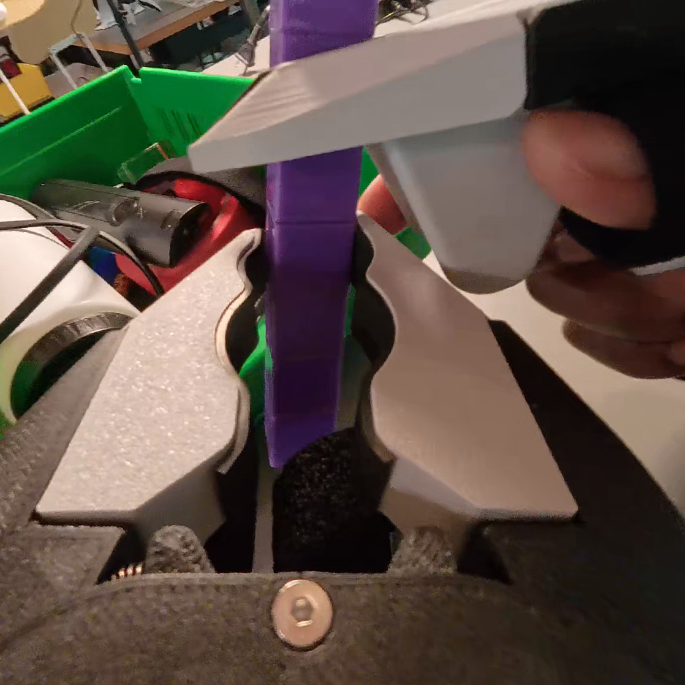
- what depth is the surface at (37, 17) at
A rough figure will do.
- 51 inches
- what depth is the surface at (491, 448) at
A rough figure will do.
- 3 inches
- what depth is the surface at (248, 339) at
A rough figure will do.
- 4 inches
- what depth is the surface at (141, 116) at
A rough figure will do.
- 15 inches
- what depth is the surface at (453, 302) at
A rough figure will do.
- 4 inches
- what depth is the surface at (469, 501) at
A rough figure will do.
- 3 inches
